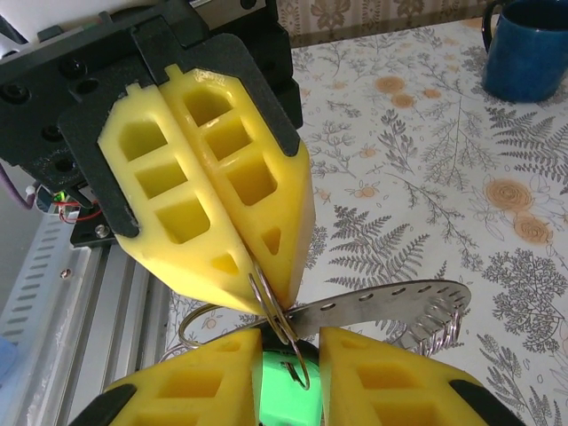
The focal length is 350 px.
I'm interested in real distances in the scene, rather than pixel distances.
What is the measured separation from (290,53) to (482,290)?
9.41 inches

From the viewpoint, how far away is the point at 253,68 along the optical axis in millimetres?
93

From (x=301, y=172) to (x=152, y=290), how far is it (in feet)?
0.89

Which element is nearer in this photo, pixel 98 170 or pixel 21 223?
pixel 98 170

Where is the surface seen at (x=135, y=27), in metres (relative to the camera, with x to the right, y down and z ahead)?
(-0.041, -0.050, 0.092)

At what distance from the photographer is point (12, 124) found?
0.10 m

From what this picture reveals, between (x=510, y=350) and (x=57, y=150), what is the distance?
29.0cm

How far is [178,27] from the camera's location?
94 mm

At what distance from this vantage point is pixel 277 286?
83mm

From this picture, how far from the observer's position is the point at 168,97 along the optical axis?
89 millimetres

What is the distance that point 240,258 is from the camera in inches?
3.18

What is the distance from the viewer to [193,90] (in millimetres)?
90

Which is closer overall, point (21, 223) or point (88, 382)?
point (88, 382)

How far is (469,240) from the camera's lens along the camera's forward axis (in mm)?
299

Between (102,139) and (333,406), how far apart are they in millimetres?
81

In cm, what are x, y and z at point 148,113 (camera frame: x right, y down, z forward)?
(-3.5, -2.5, 8.6)

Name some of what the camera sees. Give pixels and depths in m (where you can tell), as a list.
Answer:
- keyring (282, 336)
- slotted silver blade (382, 306)
- keys (286, 394): 0.104 m
